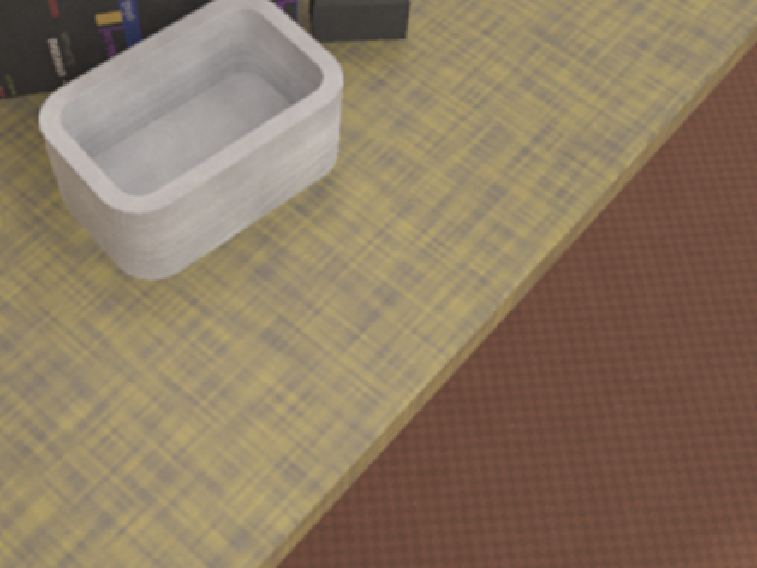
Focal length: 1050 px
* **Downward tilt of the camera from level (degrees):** 58
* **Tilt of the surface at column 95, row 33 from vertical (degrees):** 0
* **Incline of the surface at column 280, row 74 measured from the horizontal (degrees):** 90
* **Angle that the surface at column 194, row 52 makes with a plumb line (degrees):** 0
